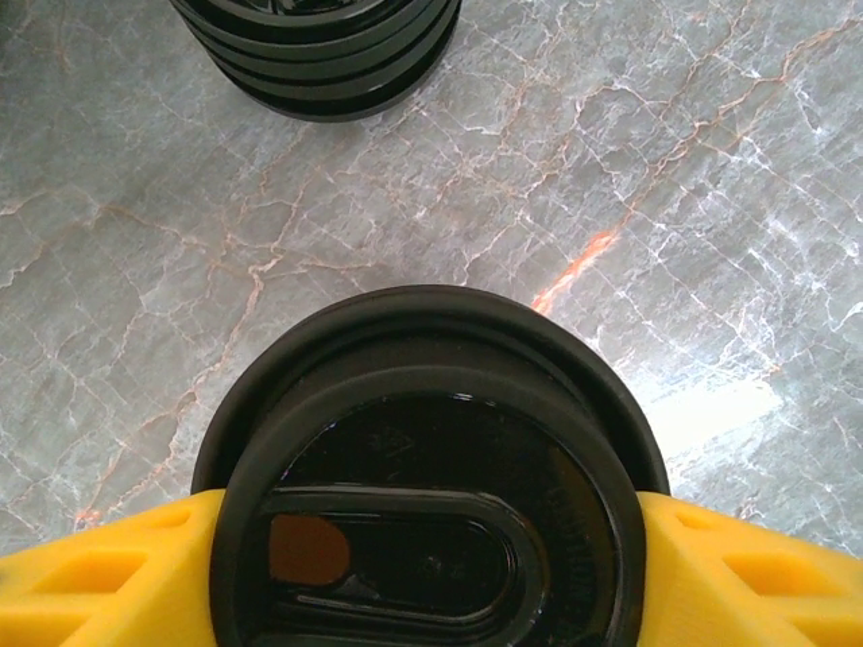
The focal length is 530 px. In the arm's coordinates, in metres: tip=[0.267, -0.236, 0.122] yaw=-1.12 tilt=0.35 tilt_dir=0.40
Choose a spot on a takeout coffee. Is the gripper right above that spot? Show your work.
Takeout coffee: at (432, 472)
Going straight down, the gripper lands at: (431, 520)
Gap right in the picture ≈ 0.000 m
Gap up in the picture ≈ 0.013 m
Picture right, in the arm's axes = (cos(yaw), sin(yaw)) = (cos(-1.12), sin(-1.12)) = (0.436, -0.900)
Picture up, in the arm's axes = (-sin(yaw), cos(yaw)) = (0.900, 0.436)
Move = gap right × picture right + gap up × picture up = 0.000 × (0.436, -0.900) + 0.013 × (0.900, 0.436) = (0.012, 0.006) m
New position = tip + move = (0.267, -0.236) + (0.012, 0.006) = (0.279, -0.230) m
Distance to move = √(0.012² + 0.006²) = 0.013 m
Lined up (within 0.02 m)? 0.013 < 0.02, so yes
